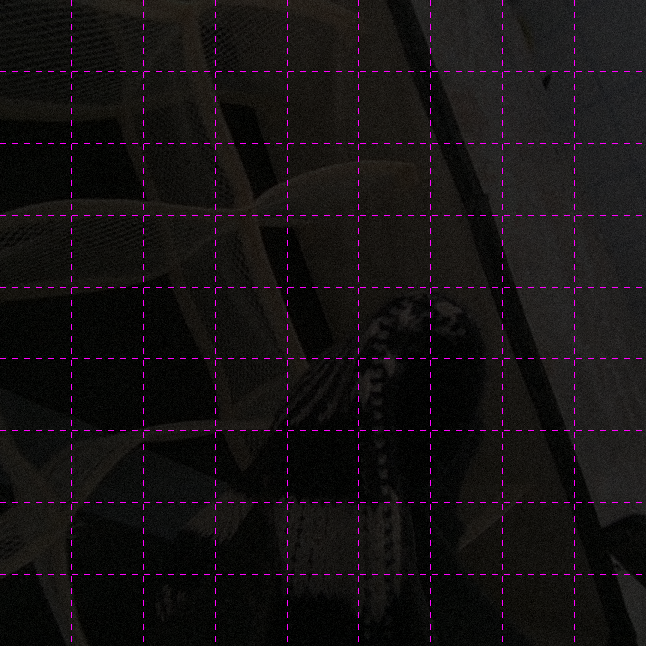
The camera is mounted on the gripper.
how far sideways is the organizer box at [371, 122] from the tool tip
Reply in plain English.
For the organizer box at [371, 122]: 15 millimetres to the right.
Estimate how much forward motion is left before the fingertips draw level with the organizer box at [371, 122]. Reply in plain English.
158 millimetres along the approach axis.
